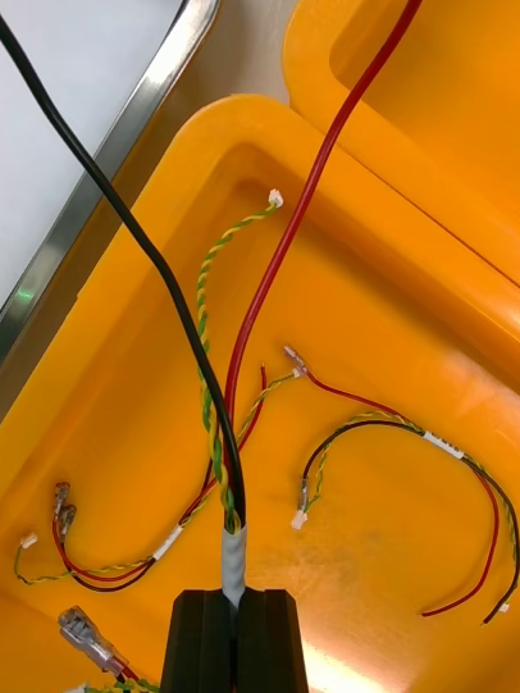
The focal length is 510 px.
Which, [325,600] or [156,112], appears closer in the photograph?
[156,112]

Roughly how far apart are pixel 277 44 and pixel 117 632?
32.2 cm

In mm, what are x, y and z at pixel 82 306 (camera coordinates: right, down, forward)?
(-64, -14, 180)

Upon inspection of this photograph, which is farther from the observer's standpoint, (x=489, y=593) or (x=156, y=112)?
(x=489, y=593)

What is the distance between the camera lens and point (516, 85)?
225 millimetres

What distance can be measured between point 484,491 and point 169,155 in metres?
0.227

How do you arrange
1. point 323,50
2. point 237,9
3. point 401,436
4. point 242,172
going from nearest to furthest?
point 323,50, point 242,172, point 237,9, point 401,436

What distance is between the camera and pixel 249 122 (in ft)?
0.544

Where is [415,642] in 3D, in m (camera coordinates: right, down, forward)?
(0.090, 0.172, 0.291)

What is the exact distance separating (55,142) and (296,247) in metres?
0.120

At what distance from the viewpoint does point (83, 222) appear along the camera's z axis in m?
0.208

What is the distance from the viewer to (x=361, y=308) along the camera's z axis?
24.5cm

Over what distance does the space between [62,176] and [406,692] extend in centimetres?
34.5

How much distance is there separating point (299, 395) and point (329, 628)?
14.4 cm

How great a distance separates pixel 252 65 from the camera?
0.225 m

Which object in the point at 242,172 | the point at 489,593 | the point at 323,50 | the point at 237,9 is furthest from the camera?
the point at 489,593

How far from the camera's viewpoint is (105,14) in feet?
0.701

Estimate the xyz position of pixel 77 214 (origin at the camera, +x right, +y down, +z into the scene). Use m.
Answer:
(-0.075, -0.055, 0.207)

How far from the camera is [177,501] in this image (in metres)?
0.269

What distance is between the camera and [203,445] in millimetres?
262

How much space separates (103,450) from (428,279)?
18.2cm

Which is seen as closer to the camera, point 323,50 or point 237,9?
point 323,50

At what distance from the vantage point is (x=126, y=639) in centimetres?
29.0
